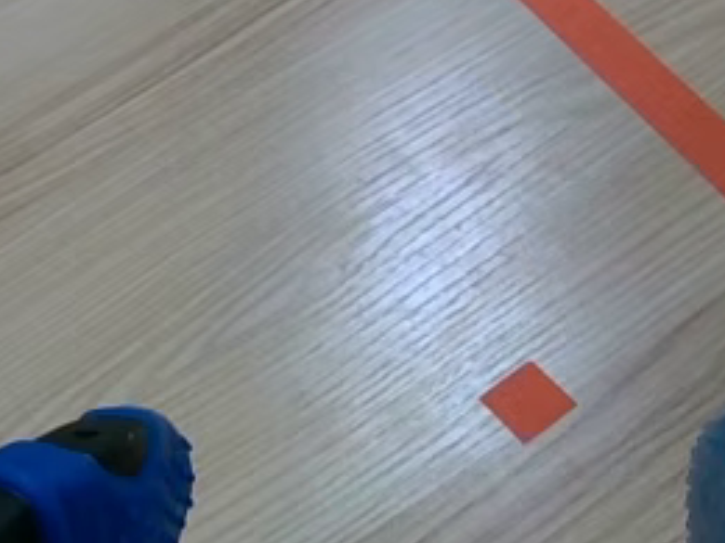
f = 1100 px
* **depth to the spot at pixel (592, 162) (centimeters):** 34.8
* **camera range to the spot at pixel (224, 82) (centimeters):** 37.8
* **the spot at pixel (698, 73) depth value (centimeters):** 36.0
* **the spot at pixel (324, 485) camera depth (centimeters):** 30.5
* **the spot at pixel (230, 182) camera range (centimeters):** 35.8
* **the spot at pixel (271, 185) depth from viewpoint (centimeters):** 35.6
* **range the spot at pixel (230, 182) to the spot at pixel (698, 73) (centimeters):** 15.3
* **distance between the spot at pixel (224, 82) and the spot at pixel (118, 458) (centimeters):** 27.3
